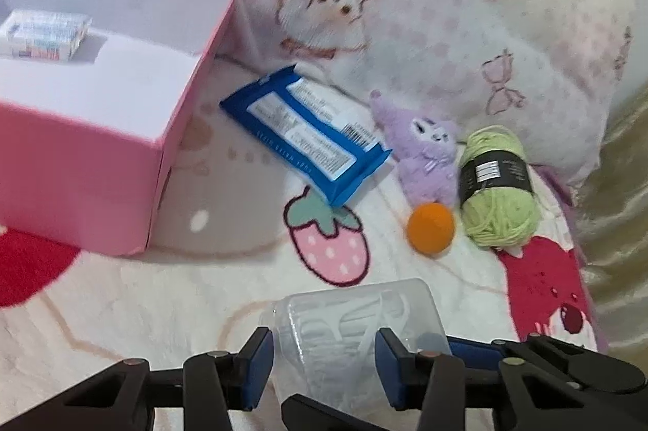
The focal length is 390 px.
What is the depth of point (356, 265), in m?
0.281
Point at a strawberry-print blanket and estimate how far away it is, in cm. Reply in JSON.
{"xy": [11, 316], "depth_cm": 15.7}
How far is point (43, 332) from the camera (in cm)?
16.4
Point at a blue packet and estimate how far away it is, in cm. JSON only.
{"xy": [319, 129], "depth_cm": 29.4}
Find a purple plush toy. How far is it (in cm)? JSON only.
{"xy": [422, 143], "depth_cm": 32.9}
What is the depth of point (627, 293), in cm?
56.8
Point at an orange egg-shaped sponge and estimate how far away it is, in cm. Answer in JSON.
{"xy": [431, 225], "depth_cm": 30.1}
